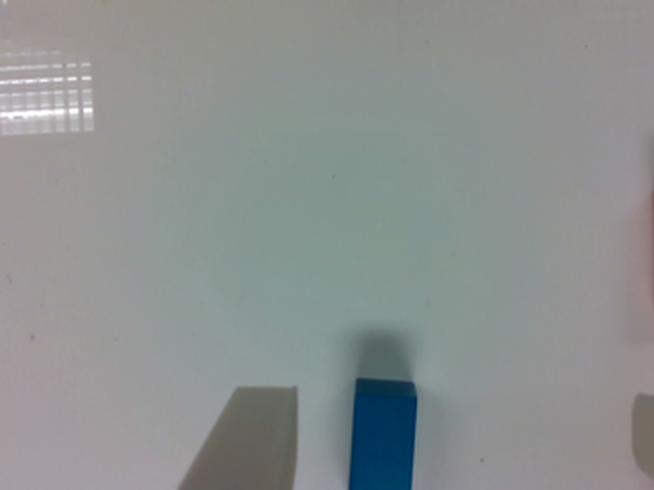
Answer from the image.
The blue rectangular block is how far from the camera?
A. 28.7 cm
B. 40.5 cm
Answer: A
